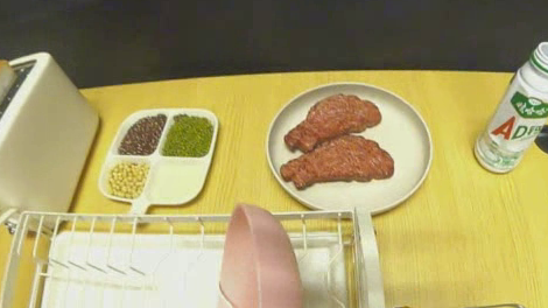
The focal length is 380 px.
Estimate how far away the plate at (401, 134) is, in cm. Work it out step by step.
Actual span ≈ 20.6 cm
Opposite edges: (267, 141), (431, 152)
Span in the image = sqrt((431 - 267)^2 + (152 - 141)^2) = 164 px
Distance from the camera = focal length * actual span / span in the image = 380 * 20.6 / 164 = 47.7 cm
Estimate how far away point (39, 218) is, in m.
0.393
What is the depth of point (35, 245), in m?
0.406
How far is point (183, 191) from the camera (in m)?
0.444
